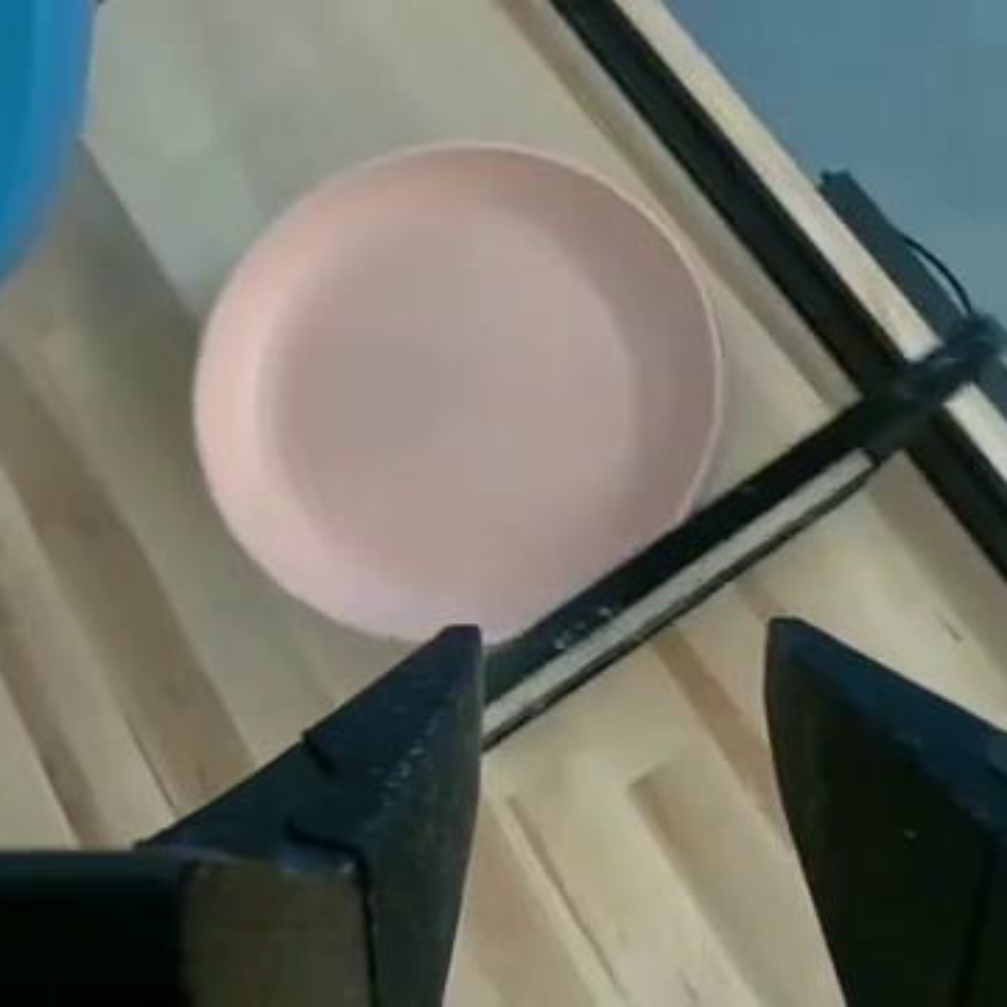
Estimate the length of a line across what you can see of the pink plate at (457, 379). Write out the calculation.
Actual span ≈ 19.2 cm
Edge pixels: (235, 537), (669, 235)
Apparent span = √((669 - 235)² + (537 - 235)²) = 529 px
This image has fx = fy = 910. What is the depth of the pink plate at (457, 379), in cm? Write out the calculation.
Depth = focal length · actual span / apparent span = 910 · 19.2 / 529 = 33.0 cm
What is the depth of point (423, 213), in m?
0.362
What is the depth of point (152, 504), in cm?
43.6
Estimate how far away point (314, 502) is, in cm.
34.5
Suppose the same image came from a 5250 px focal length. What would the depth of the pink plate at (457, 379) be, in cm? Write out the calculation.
Depth = focal length · actual span / apparent span = 5250 · 19.2 / 529 = 190.5 cm
